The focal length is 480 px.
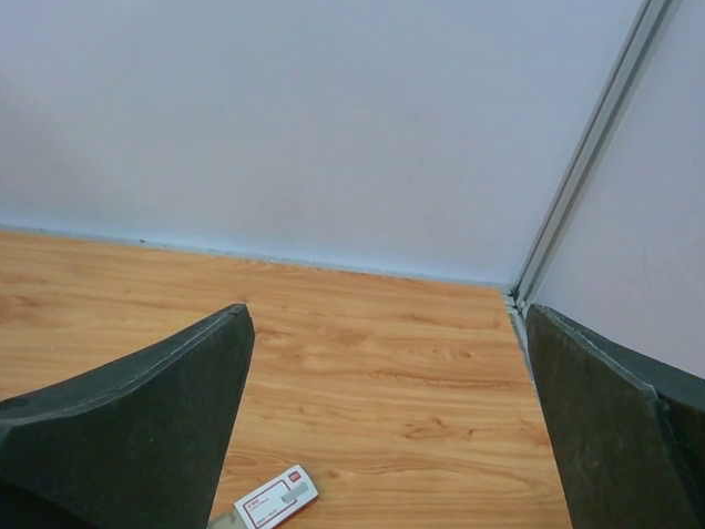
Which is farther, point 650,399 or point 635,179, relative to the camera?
point 635,179

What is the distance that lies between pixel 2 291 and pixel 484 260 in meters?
0.671

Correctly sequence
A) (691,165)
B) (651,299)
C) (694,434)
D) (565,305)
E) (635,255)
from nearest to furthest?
(694,434) → (691,165) → (651,299) → (635,255) → (565,305)

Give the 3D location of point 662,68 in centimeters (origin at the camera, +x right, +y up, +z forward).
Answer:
(35.6, 22.6, 51.2)

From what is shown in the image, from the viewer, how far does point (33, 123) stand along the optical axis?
649 millimetres

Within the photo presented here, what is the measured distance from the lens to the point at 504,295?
2.570ft

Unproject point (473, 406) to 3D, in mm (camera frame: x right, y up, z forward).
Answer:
(153, -178, 585)

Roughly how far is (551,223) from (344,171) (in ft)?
1.067

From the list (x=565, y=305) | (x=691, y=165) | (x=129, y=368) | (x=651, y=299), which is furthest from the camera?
(x=565, y=305)

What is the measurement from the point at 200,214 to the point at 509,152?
460 millimetres

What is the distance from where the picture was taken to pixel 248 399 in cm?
55.0

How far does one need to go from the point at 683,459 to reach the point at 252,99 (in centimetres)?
62.9

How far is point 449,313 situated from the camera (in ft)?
2.343

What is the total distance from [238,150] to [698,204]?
55.3cm

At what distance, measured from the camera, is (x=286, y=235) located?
746mm

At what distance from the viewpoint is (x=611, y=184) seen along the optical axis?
591 mm

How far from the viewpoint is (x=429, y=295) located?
74.2cm

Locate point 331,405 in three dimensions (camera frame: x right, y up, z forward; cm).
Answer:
(-2.2, -16.4, 55.8)

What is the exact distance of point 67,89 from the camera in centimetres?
62.1

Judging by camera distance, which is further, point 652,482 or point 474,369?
point 474,369

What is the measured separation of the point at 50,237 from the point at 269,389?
1.362 feet

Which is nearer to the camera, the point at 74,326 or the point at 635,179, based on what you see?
the point at 635,179

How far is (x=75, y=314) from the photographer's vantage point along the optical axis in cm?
61.4
